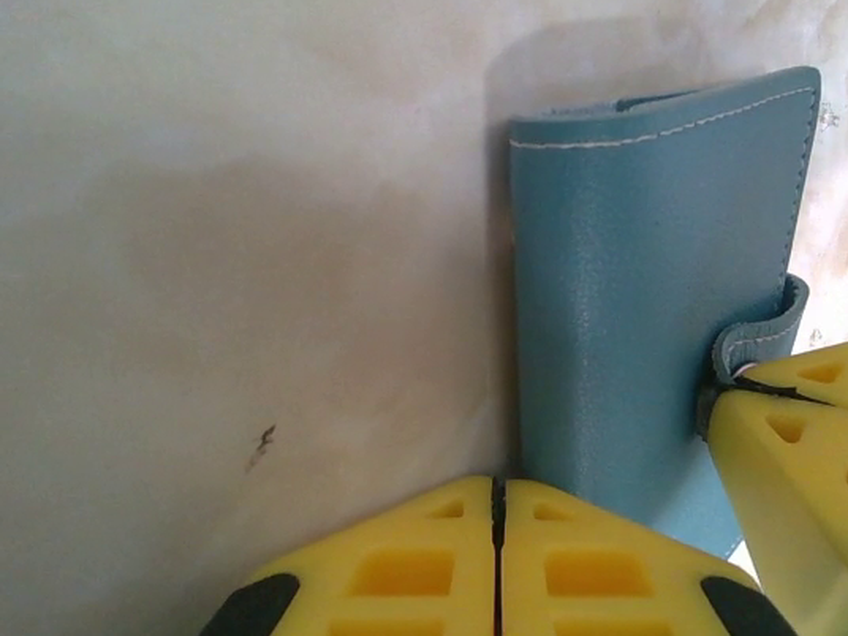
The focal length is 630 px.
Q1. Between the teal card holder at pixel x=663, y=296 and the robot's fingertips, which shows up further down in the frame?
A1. the robot's fingertips

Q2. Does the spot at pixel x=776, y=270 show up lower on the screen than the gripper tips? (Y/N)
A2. N

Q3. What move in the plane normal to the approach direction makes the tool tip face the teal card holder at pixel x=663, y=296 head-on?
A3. right by 0.9 inches, up by 1.2 inches

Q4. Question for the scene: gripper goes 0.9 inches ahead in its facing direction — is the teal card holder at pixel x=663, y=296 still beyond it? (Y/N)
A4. N

